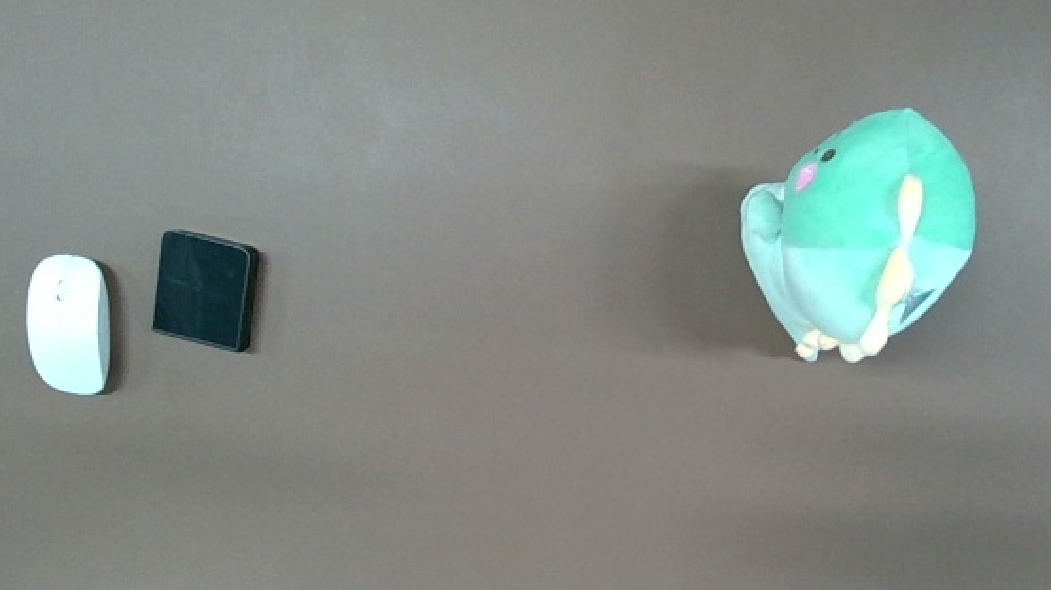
length of the mouse near column 67, row 326: 111mm
breadth of the mouse near column 67, row 326: 62mm
width across the phone near column 203, row 290: 78mm
